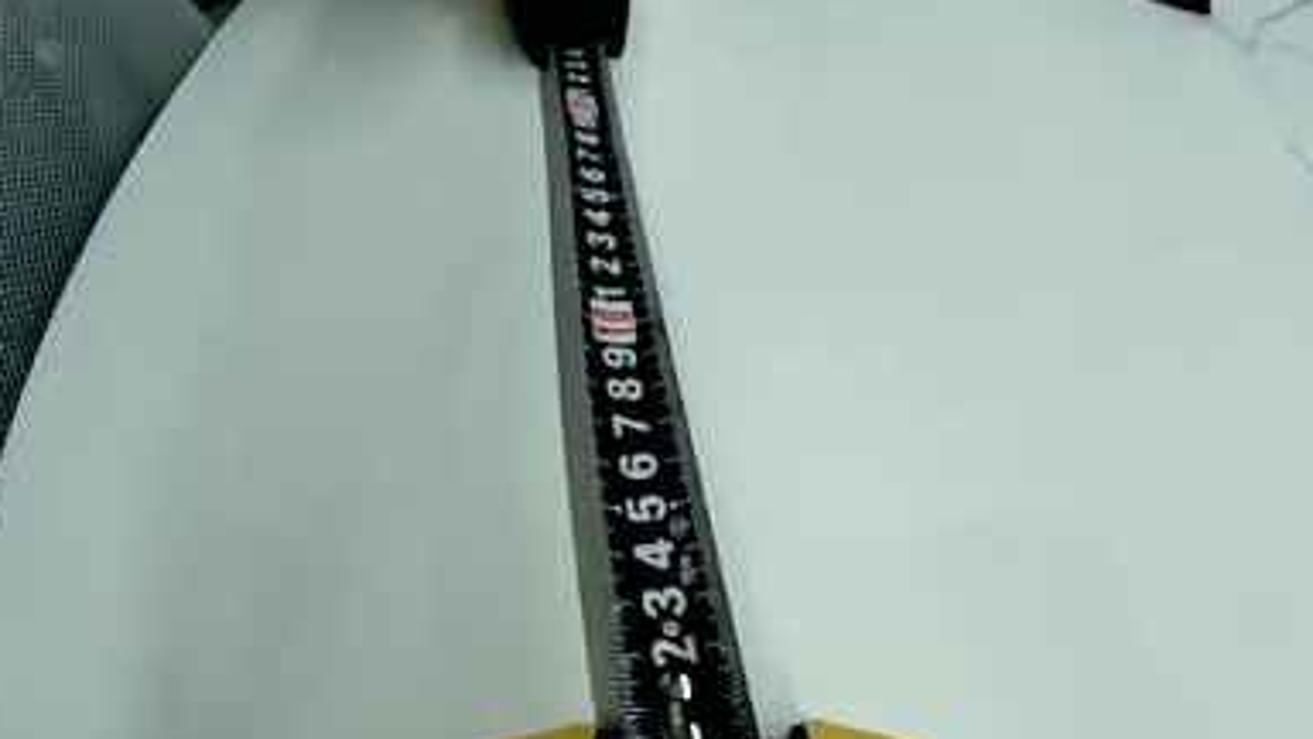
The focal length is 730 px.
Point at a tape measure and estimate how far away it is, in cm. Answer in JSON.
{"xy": [647, 566], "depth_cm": 13.5}
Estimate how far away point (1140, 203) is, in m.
0.23
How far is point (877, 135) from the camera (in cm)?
24.6
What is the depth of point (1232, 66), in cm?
34.0
